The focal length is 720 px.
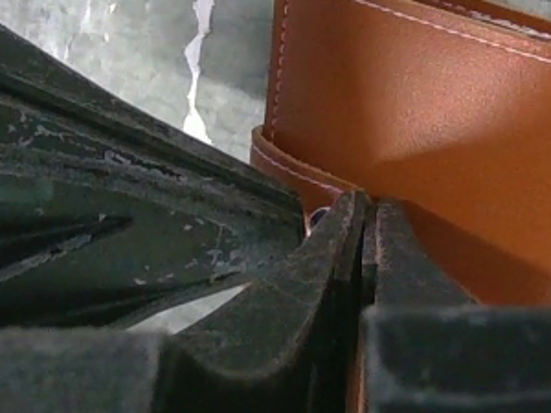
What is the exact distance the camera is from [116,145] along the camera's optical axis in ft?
0.405

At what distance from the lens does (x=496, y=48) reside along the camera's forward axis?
0.123 m

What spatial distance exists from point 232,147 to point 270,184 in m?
0.057

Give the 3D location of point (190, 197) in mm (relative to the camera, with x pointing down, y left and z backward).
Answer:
(-2, 14, -127)

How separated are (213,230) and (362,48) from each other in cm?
4.5

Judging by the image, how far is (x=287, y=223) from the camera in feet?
0.458

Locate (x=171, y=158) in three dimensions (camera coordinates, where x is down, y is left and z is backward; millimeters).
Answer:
(-9, 18, -130)

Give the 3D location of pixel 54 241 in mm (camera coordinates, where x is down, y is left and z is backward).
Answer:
(5, 36, -127)

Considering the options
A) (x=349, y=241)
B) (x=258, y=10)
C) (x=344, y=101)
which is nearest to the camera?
(x=349, y=241)

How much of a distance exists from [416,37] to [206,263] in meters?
0.057

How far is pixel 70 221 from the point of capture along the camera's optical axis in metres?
0.127

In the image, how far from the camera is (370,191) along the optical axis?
0.496 feet

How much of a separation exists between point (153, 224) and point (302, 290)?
1.64 inches

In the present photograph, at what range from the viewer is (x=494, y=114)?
128mm

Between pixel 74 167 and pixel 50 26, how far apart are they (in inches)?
4.85

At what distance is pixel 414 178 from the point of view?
5.66 inches

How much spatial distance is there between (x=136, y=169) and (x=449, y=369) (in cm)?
9.5

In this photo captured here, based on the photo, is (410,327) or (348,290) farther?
(348,290)

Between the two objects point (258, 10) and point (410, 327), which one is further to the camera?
point (258, 10)

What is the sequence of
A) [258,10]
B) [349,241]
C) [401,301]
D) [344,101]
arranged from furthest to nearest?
[258,10] > [344,101] > [349,241] > [401,301]

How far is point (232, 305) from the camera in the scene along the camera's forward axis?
94 millimetres

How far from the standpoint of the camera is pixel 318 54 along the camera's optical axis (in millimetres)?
148
